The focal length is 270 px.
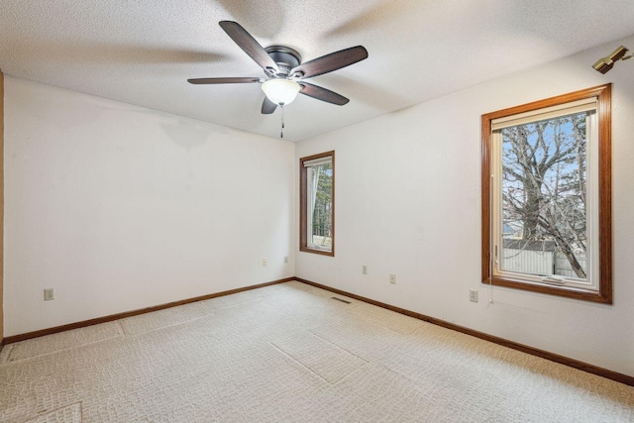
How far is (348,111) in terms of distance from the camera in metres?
3.37

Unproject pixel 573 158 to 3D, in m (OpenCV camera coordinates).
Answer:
(2.17, -0.45, 2.28)

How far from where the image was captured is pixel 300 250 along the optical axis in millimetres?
4793

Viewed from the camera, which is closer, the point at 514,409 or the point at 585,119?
the point at 514,409

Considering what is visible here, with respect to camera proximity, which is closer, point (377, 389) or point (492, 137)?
point (377, 389)

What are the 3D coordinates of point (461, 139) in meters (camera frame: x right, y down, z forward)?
(1.50, -0.75, 2.80)

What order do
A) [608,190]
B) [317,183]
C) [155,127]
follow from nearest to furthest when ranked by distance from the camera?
[608,190] → [155,127] → [317,183]

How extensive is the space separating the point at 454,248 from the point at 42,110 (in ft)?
14.4

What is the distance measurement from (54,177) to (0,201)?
1.44 feet

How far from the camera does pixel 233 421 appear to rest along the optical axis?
159 cm

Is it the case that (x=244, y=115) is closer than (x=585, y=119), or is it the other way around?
(x=585, y=119)

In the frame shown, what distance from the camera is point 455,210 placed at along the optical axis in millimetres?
2852

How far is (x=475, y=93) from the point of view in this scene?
8.84ft

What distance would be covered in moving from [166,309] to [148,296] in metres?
0.27

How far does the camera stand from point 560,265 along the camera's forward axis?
2.34 meters

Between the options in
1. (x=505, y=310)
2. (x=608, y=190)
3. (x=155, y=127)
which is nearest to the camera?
(x=608, y=190)

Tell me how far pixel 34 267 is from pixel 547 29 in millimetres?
4738

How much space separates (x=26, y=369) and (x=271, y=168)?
137 inches

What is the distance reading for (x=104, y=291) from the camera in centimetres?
299

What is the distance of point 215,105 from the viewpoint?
3.17 meters

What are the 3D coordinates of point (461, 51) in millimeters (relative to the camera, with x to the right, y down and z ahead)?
(1122, -1249, 2102)

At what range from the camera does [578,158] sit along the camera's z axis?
2260mm

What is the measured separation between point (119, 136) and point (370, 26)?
116 inches
